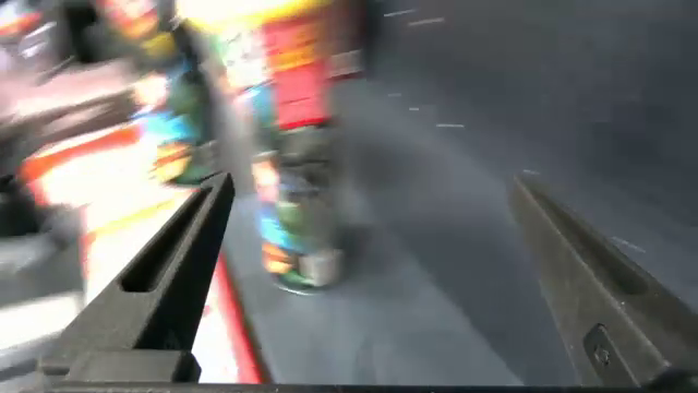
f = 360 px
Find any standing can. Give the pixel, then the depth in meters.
(289, 164), 0.217 meters
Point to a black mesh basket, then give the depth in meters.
Not in the image
